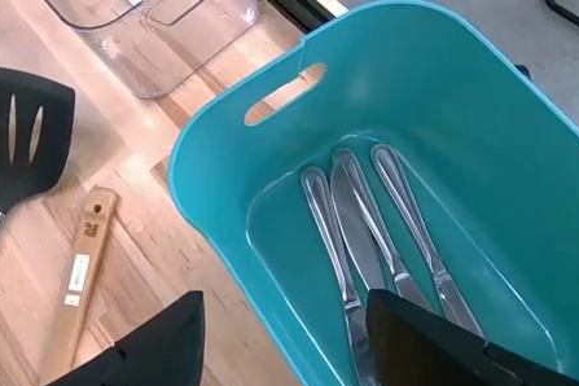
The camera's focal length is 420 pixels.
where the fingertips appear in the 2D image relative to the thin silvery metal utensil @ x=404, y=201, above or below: Below.
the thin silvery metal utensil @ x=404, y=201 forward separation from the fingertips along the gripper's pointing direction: 217 millimeters.
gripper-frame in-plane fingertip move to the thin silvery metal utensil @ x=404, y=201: Right by 107 millimeters / down by 34 millimeters.
